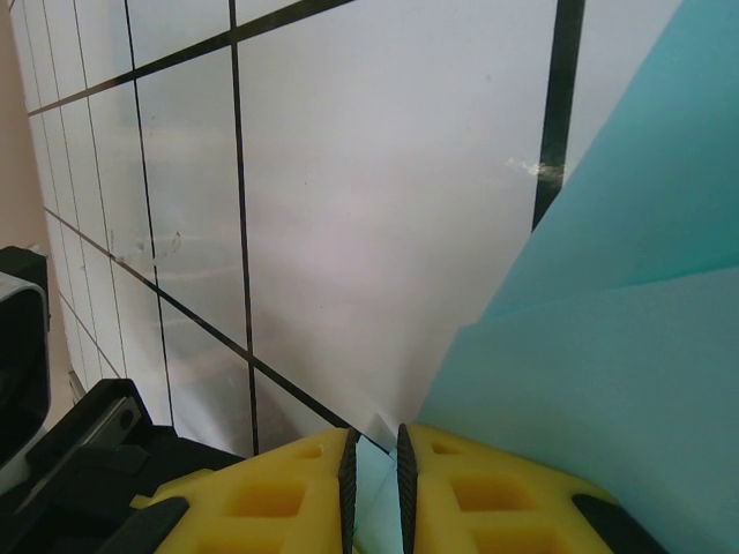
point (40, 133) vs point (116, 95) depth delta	21.8 cm
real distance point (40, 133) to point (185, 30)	39.6 cm
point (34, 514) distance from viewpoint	10.6 cm
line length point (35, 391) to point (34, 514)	2.9 cm
